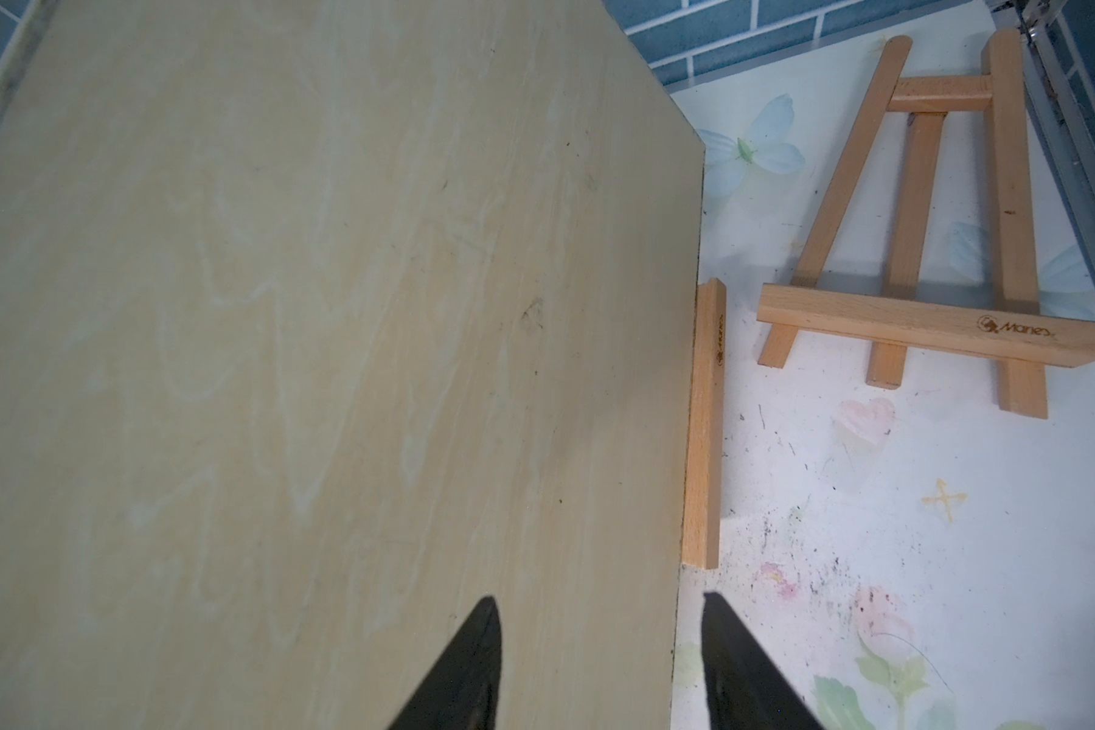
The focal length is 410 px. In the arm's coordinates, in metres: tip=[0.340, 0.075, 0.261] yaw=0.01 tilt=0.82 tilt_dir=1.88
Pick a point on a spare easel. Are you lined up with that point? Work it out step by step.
Spare easel: at (906, 240)
Where the gripper would land if lowered straight down: (681, 551)
Offset right in the picture ≈ 0.182 m
Offset up in the picture ≈ 0.213 m
Picture right, in the arm's axes = (cos(yaw), sin(yaw)) = (cos(0.01), sin(0.01)) = (1.000, 0.010)
Picture up, in the arm's axes = (-sin(yaw), cos(yaw)) = (-0.010, 1.000)
Move = offset right × picture right + offset up × picture up = 0.182 × (1.000, 0.010) + 0.213 × (-0.010, 1.000) = (0.180, 0.215) m
Goal = tip + move = (0.340, 0.075) + (0.180, 0.215) = (0.520, 0.290) m
Distance to move = √(0.180² + 0.215²) = 0.280 m
Lined up (within 0.02 m)? 0.280 ≥ 0.02, so no
